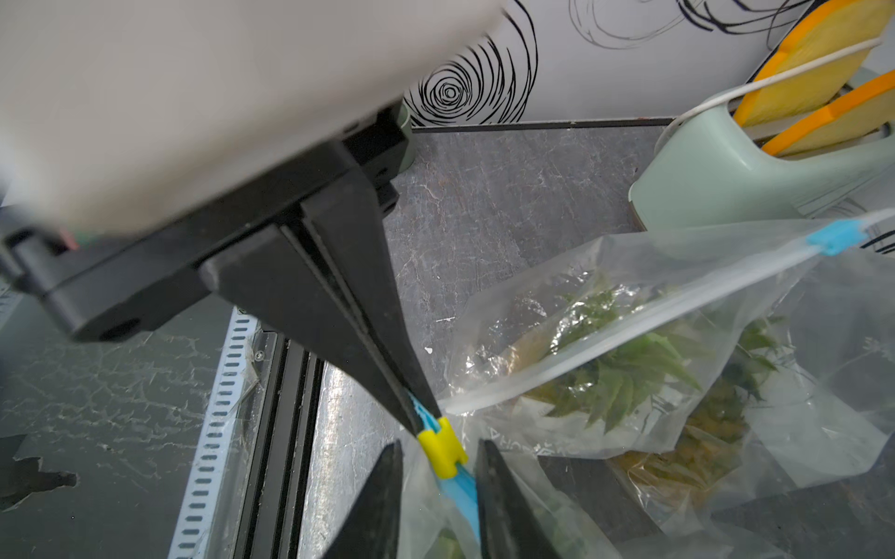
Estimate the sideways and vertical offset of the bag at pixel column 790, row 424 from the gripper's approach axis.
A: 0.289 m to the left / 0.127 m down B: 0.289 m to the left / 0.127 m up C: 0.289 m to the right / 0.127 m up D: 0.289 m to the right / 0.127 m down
D
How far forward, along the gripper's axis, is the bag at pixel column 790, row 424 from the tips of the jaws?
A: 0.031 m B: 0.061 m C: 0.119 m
C
